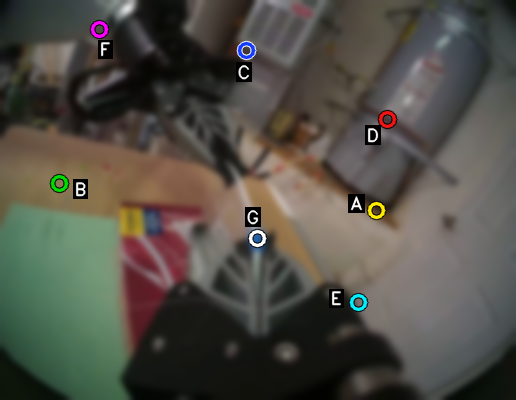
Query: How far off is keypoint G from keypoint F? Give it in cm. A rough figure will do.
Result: 26 cm.
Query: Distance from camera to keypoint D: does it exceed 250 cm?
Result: No.
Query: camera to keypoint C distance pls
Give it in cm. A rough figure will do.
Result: 118 cm.
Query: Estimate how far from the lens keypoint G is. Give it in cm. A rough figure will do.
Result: 12 cm.
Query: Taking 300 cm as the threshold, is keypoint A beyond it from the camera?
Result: No.
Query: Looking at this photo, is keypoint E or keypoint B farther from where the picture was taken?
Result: Keypoint E.
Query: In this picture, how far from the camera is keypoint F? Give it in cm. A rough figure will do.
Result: 16 cm.
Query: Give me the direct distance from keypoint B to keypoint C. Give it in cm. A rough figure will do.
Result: 133 cm.
